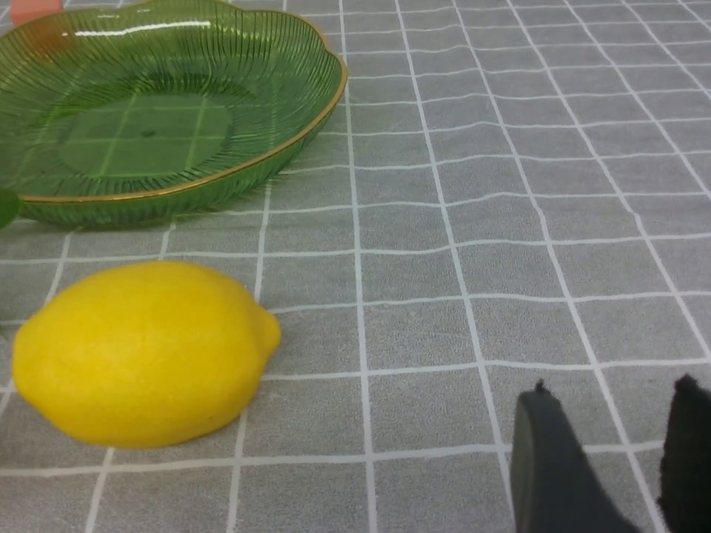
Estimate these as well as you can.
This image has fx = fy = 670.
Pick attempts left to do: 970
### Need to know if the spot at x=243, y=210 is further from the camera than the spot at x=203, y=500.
yes

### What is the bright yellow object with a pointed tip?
It is a lemon.

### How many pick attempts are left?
970 pick attempts

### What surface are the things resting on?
Grey cloth with a white grid

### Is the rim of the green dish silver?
No, the rim of the green dish is gold.

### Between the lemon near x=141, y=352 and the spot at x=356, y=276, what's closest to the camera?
the lemon near x=141, y=352

